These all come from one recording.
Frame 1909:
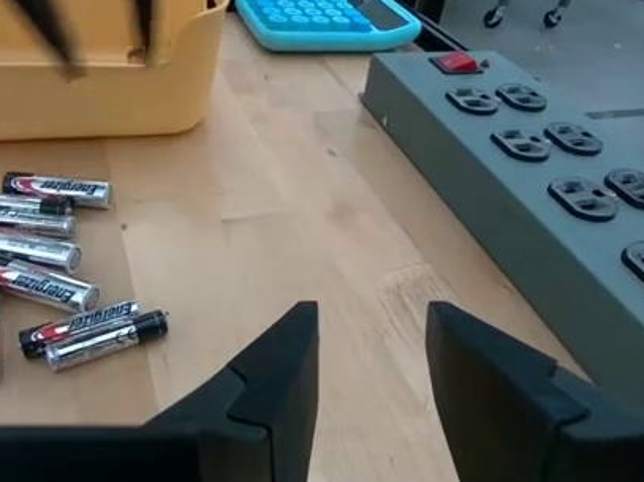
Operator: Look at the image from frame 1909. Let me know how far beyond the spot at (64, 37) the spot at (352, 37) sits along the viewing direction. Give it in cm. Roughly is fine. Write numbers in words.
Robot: Twenty-three centimetres
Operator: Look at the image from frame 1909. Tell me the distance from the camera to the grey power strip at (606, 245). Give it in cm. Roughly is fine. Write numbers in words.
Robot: Twenty-two centimetres
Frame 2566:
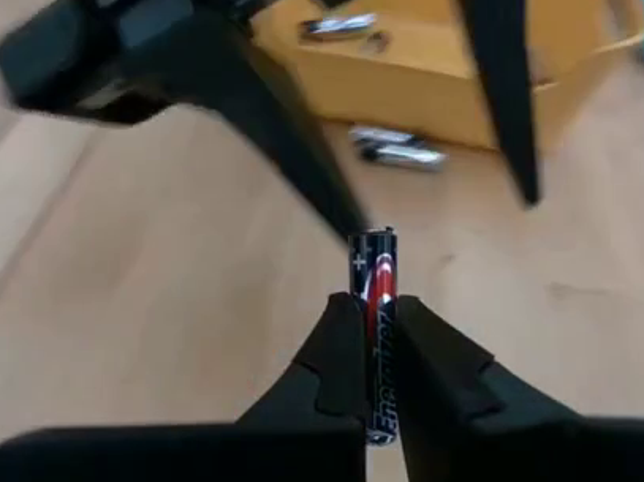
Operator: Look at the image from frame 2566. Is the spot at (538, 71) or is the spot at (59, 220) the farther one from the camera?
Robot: The spot at (538, 71)
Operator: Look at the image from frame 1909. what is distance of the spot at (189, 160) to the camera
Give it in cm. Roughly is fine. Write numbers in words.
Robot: Thirty centimetres
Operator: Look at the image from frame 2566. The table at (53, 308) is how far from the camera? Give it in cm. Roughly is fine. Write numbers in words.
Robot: Twenty-one centimetres
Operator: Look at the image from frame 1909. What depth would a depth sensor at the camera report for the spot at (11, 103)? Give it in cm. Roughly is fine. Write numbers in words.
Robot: Twenty-six centimetres
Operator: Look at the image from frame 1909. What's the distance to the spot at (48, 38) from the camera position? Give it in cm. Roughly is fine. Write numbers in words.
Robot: Twenty centimetres
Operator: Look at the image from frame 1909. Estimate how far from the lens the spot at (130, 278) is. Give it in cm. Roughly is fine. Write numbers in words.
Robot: Twenty-two centimetres
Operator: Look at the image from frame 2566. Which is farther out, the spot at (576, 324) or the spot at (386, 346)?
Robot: The spot at (576, 324)
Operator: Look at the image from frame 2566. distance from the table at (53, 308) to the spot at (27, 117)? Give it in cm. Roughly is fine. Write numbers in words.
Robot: Thirteen centimetres
